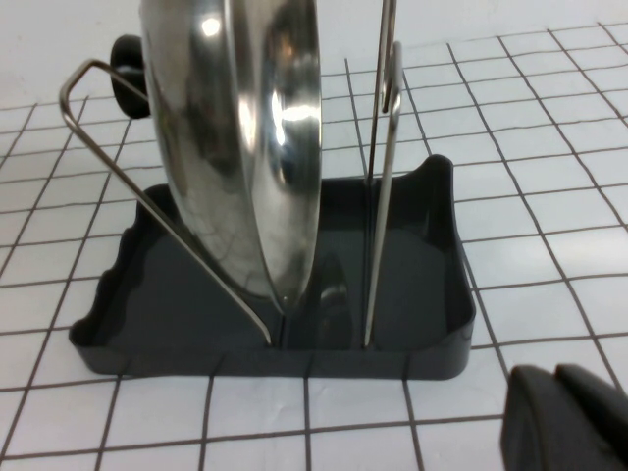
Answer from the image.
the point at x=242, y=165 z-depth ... 194 mm.
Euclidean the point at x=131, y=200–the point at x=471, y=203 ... 239 mm.
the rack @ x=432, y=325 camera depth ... 325 mm.
